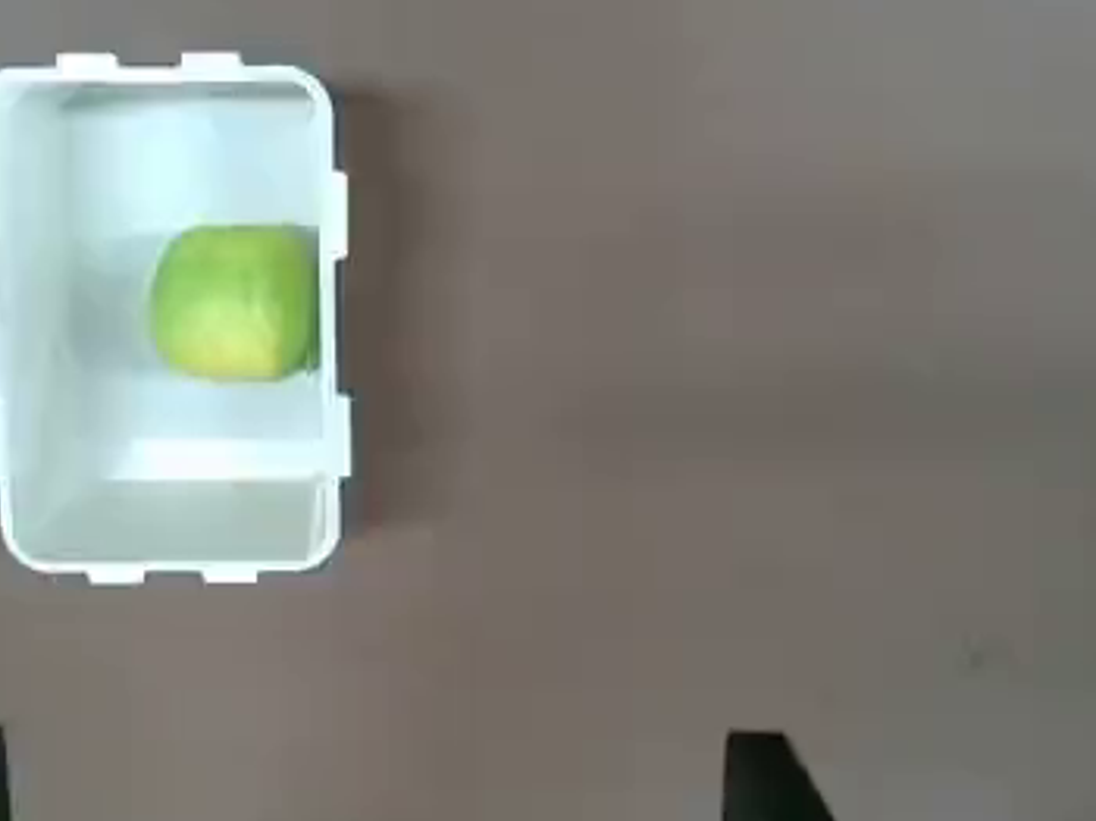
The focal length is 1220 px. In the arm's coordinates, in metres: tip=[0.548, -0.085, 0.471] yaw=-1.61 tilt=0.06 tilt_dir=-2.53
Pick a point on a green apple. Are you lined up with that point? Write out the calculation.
Green apple: at (236, 299)
Spot straight below the gripper: (401, 293)
Offset right in the picture ≈ -0.071 m
Offset up in the picture ≈ 0.009 m
Picture right, in the arm's axes = (cos(yaw), sin(yaw)) = (cos(-1.61), sin(-1.61)) = (-0.039, -0.999)
Picture up, in the arm's axes = (-sin(yaw), cos(yaw)) = (0.999, -0.039)
Move = offset right · picture right + offset up · picture up = -0.071 · (-0.039, -0.999) + 0.009 · (0.999, -0.039) = (0.012, 0.071) m
Goal = tip + move = (0.548, -0.085) + (0.012, 0.071) = (0.560, -0.014) m
Distance to move = √(0.012² + 0.071²) = 0.072 m
Lined up (within 0.02 m)? 0.072 ≥ 0.02, so no
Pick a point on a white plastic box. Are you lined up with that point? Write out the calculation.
White plastic box: at (158, 524)
Spot straight below the gripper: (401, 293)
Offset right in the picture ≈ -0.118 m
Offset up in the picture ≈ -0.103 m
Picture right, in the arm's axes = (cos(yaw), sin(yaw)) = (cos(-1.61), sin(-1.61)) = (-0.039, -0.999)
Picture up, in the arm's axes = (-sin(yaw), cos(yaw)) = (0.999, -0.039)
Move = offset right · picture right + offset up · picture up = -0.118 · (-0.039, -0.999) + (-0.103) · (0.999, -0.039) = (-0.098, 0.122) m
Goal = tip + move = (0.548, -0.085) + (-0.098, 0.122) = (0.450, 0.037) m
Distance to move = √((-0.098)² + 0.122²) = 0.156 m
Lined up (within 0.02 m)? 0.156 ≥ 0.02, so no
